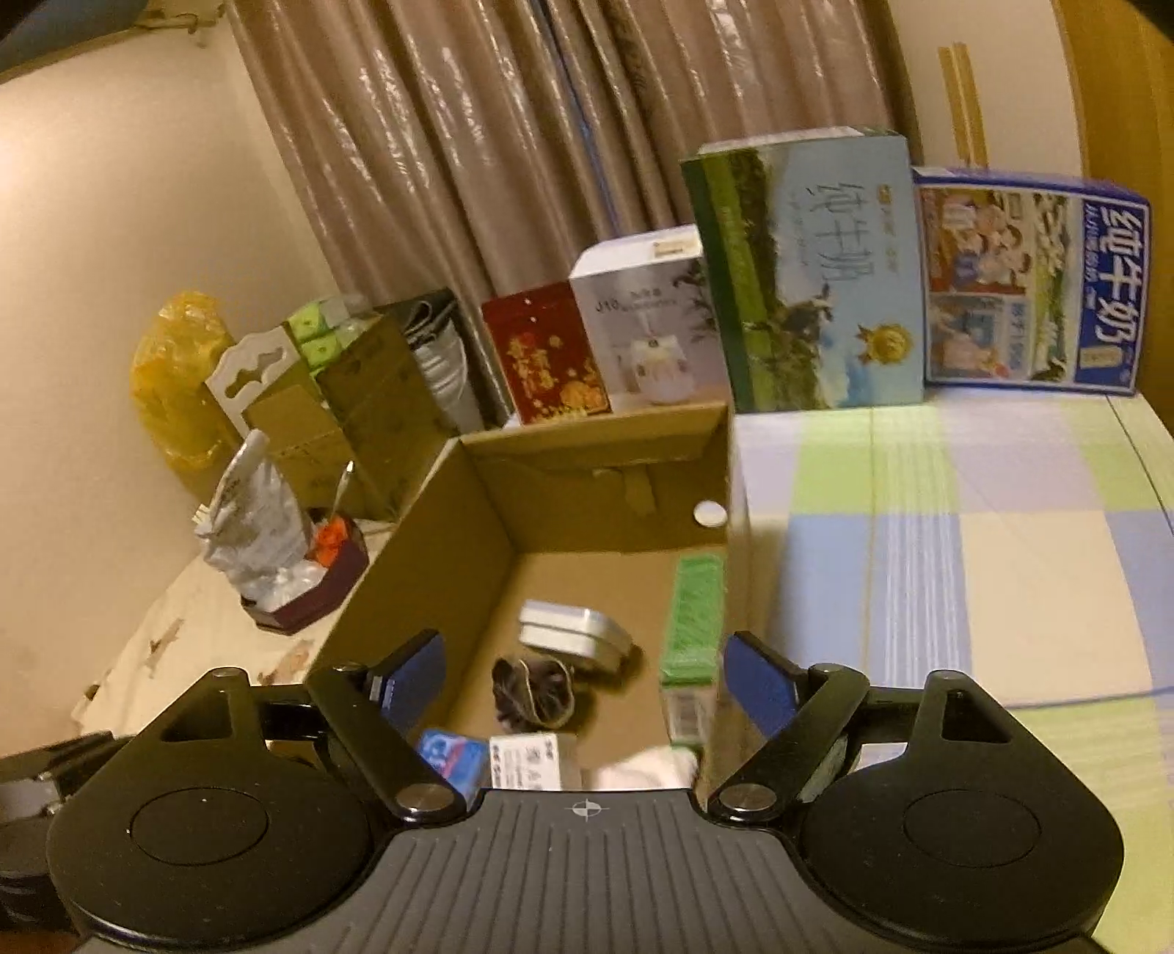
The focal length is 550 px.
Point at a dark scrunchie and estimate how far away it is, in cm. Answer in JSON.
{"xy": [534, 690], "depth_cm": 32.1}
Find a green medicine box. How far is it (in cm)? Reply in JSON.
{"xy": [690, 624], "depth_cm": 27.8}
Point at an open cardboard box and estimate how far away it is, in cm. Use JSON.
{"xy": [412, 558], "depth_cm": 35.6}
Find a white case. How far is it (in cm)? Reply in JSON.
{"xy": [573, 628], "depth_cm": 33.1}
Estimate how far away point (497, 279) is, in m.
1.509
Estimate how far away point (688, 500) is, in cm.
40.2
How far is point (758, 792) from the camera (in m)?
0.058
